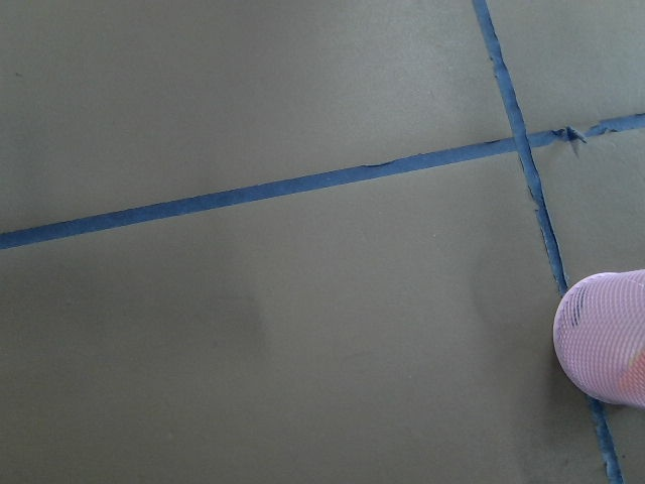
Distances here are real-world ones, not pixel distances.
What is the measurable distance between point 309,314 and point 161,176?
0.430 feet

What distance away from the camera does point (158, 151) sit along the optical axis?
30.8 centimetres

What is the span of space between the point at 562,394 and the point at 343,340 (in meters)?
0.142

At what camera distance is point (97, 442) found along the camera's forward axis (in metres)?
0.277

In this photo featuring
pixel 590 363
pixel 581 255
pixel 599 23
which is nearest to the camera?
pixel 590 363

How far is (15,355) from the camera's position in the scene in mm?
283

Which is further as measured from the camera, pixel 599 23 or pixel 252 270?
pixel 599 23

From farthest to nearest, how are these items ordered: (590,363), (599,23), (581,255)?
(599,23) > (581,255) > (590,363)

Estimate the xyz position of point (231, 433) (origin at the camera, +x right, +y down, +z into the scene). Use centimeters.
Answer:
(-5.5, 11.3, 28.1)

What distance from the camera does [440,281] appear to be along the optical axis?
0.302m

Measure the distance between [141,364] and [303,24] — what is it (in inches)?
9.86

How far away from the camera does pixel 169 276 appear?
0.968ft

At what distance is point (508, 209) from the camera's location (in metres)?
0.313

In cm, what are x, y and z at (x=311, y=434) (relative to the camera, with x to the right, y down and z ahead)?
(-0.7, 11.4, 28.3)

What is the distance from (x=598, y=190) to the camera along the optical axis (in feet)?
1.043

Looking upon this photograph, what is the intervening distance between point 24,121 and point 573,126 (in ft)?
1.216

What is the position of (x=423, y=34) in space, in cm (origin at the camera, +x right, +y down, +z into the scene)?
(7.1, -14.8, 33.1)

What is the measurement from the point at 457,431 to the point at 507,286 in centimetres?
9.6

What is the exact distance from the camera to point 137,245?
29.7 cm

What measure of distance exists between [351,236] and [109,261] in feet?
0.505

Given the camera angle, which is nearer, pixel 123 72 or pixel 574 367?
pixel 574 367

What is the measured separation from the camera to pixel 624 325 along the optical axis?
246mm
